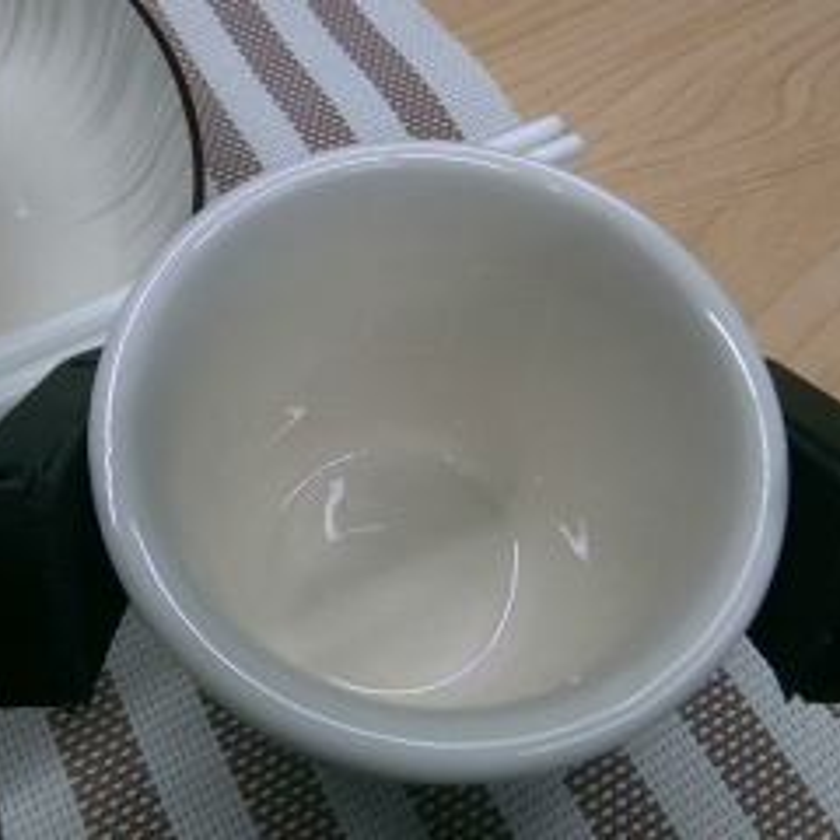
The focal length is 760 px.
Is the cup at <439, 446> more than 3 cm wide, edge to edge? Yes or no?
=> Yes.
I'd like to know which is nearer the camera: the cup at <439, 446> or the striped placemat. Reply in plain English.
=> The nearer one is the cup.
